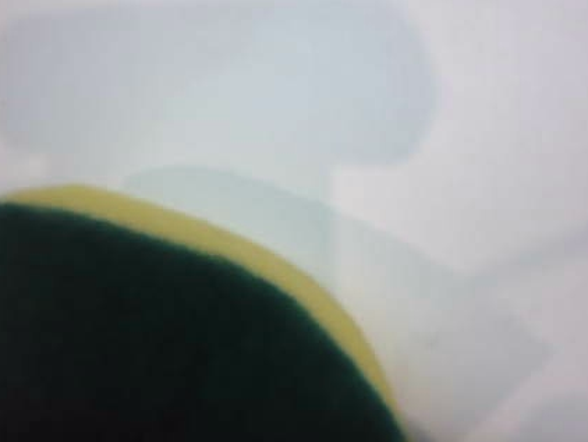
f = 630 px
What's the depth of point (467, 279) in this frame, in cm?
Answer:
roughly 10.0 cm
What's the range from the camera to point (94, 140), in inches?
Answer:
roughly 4.8 in
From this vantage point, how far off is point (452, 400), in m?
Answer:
roughly 0.100 m
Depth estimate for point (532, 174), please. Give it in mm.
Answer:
roughly 97 mm
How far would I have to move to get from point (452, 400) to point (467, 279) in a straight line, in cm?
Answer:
roughly 1.9 cm
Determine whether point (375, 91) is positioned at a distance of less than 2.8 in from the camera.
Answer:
no
